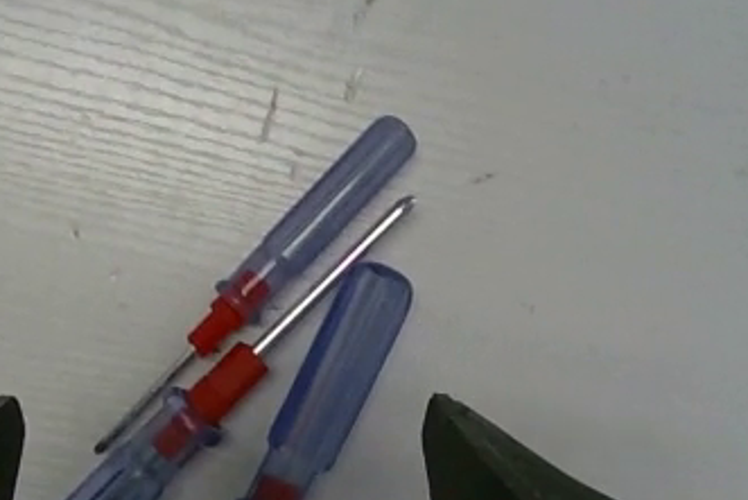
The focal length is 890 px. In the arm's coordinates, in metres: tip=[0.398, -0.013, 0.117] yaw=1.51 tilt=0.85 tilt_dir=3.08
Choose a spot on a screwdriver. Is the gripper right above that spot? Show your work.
Screwdriver: at (360, 329)
Spot straight below the gripper: (234, 369)
Error right in the picture ≈ 0.034 m
Error up in the picture ≈ 0.011 m
Picture right, in the arm's axes = (cos(yaw), sin(yaw)) = (cos(1.51), sin(1.51)) = (0.061, 0.998)
Picture up, in the arm's axes = (-sin(yaw), cos(yaw)) = (-0.998, 0.061)
Move = error right × picture right + error up × picture up = 0.034 × (0.061, 0.998) + 0.011 × (-0.998, 0.061) = (-0.009, 0.035) m
Goal = tip + move = (0.398, -0.013) + (-0.009, 0.035) = (0.389, 0.022) m
Length of the move = √((-0.009)² + 0.035²) = 0.036 m
Lined up (within 0.02 m)? 0.036 ≥ 0.02, so no
